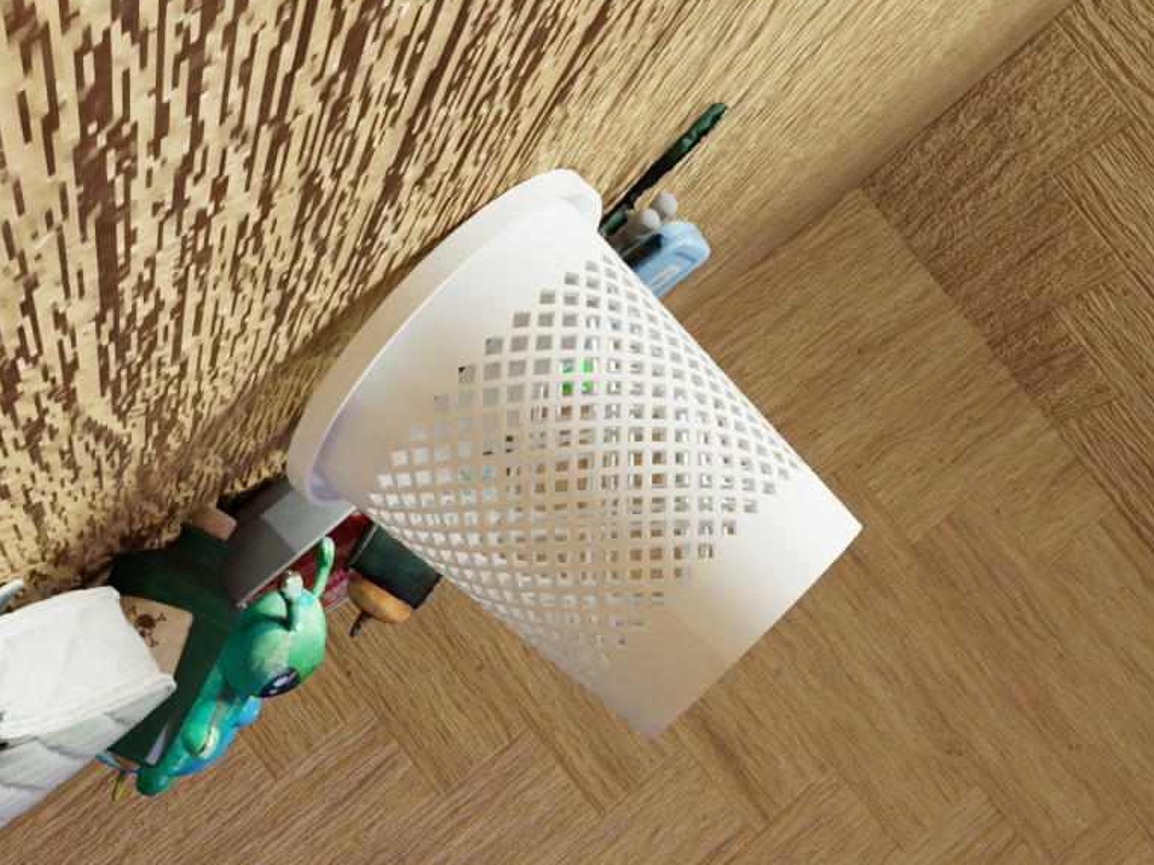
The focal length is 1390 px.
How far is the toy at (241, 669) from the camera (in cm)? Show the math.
Endpoints: (330, 540), (141, 792)
True span ≈ 19.5 cm
Apparent span = sqrt((330 - 141)^2 + (792 - 540)^2) = 315 px
Distance = focal length * true span / apparent span = 1390 * 19.5 / 315 = 86.0 cm
